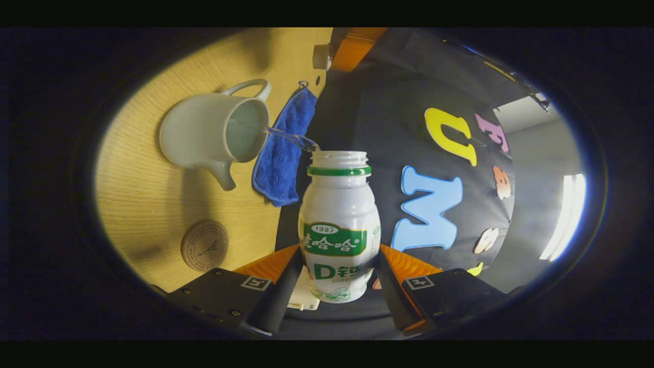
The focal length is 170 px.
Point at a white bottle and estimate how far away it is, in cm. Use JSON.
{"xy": [339, 229], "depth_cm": 9.9}
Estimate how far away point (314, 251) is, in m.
0.110
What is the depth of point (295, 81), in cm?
32.8
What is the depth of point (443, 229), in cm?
46.6
